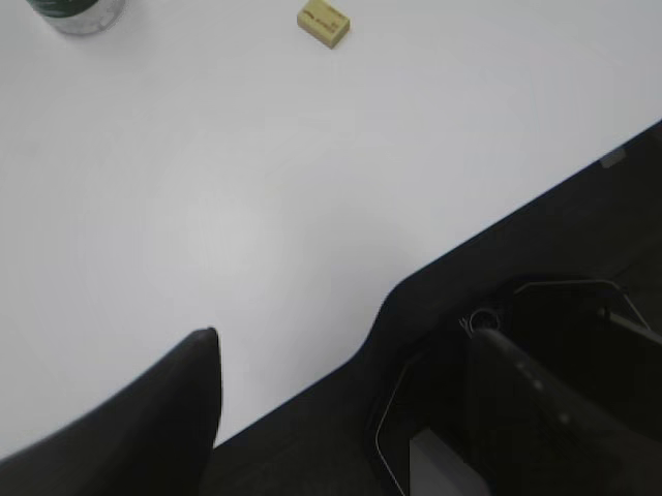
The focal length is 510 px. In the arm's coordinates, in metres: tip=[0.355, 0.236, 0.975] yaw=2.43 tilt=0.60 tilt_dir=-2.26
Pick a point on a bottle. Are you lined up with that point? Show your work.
Bottle: at (72, 16)
Going straight down, the gripper lands at: (340, 362)
Gap right in the picture ~ -0.177 m
Gap up in the picture ~ 0.220 m
Picture right, in the arm's axes = (cos(yaw), sin(yaw)) = (cos(2.43), sin(2.43)) = (-0.757, 0.653)
Picture up, in the arm's axes = (-sin(yaw), cos(yaw)) = (-0.653, -0.757)
Move = gap right * picture right + gap up * picture up = -0.177 * (-0.757, 0.653) + 0.220 * (-0.653, -0.757) = (-0.010, -0.282) m
New position = tip + move = (0.355, 0.236) + (-0.010, -0.282) = (0.345, -0.046) m
Distance to move = sqrt((-0.010)**2 + (-0.282)**2) = 0.282 m
Lined up (within 0.02 m)? 0.282 >= 0.02, so no
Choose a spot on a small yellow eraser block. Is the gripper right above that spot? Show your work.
Small yellow eraser block: at (318, 18)
Going straight down, the gripper lands at: (340, 362)
Gap right in the picture ~ -0.016 m
Gap up in the picture ~ 0.230 m
Picture right, in the arm's axes = (cos(yaw), sin(yaw)) = (cos(2.43), sin(2.43)) = (-0.757, 0.653)
Picture up, in the arm's axes = (-sin(yaw), cos(yaw)) = (-0.653, -0.757)
Move = gap right * picture right + gap up * picture up = -0.016 * (-0.757, 0.653) + 0.230 * (-0.653, -0.757) = (-0.138, -0.185) m
New position = tip + move = (0.355, 0.236) + (-0.138, -0.185) = (0.217, 0.051) m
Distance to move = sqrt((-0.138)**2 + (-0.185)**2) = 0.231 m
Lined up (within 0.02 m)? 0.231 >= 0.02, so no
